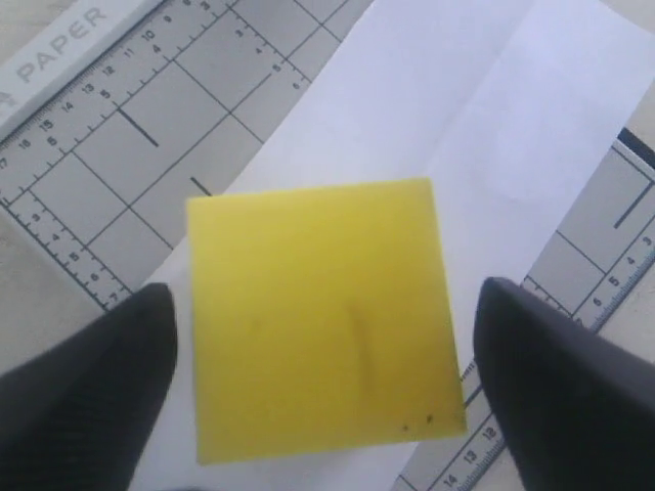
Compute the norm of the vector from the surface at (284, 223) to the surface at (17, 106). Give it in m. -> 0.126 metres
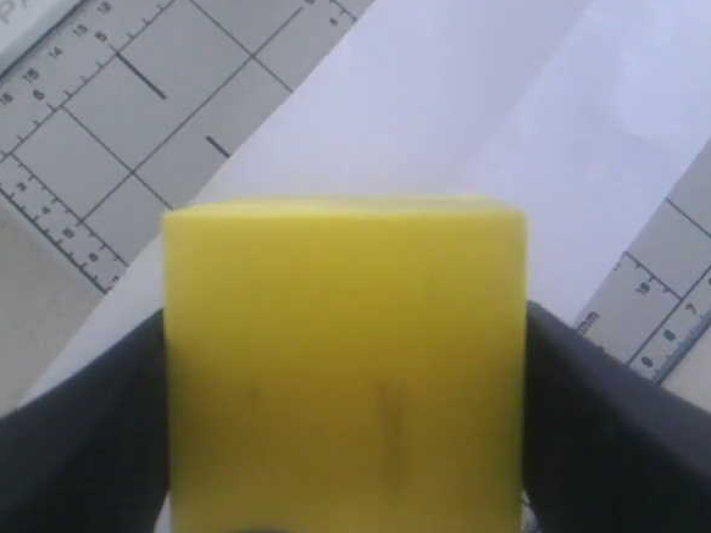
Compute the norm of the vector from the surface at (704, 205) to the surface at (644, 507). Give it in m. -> 0.128 metres
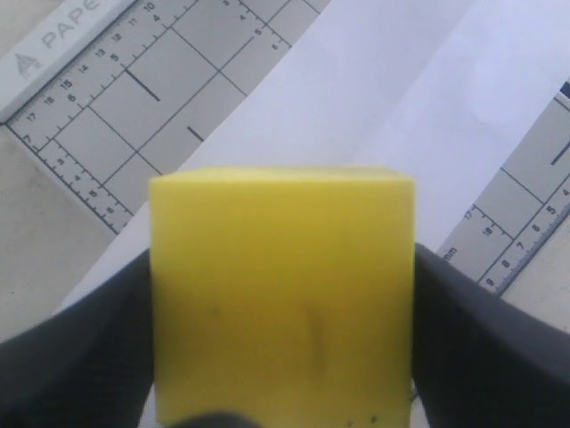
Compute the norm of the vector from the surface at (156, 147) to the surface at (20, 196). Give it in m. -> 0.087 metres
